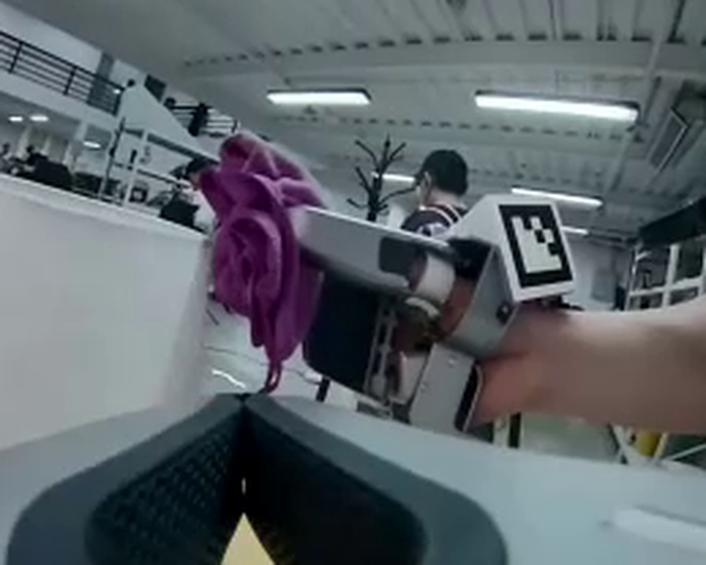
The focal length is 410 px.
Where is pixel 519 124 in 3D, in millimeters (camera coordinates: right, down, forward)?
(1858, -1618, 4294)

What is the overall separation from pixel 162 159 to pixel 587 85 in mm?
4197

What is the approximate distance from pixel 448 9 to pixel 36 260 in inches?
123.71

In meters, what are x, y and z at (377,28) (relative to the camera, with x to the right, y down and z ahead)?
(0.287, -1.987, 2.948)

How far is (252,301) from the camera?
0.653 ft

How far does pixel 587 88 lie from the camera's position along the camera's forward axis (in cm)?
316.2

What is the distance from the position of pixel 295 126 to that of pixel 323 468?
504.4cm

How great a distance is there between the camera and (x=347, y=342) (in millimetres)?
262

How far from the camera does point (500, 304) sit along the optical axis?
0.241 metres

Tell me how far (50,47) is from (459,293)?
20.247ft

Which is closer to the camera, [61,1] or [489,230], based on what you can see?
[489,230]

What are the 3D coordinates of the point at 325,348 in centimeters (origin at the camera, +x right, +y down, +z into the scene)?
(-1.7, 4.2, 26.9)

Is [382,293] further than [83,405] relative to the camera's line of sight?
Yes

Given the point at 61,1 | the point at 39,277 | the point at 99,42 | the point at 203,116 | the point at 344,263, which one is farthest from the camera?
the point at 203,116

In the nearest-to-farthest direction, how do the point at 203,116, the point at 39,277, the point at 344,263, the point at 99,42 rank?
the point at 39,277
the point at 344,263
the point at 99,42
the point at 203,116

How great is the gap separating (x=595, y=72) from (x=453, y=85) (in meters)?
1.364

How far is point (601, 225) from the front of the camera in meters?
5.206

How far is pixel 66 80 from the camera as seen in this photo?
161.80 inches

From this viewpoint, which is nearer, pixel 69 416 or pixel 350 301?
pixel 69 416

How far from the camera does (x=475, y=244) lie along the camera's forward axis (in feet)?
0.817

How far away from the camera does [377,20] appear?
2817mm

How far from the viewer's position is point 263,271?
7.91 inches

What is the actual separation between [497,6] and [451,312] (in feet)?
9.741
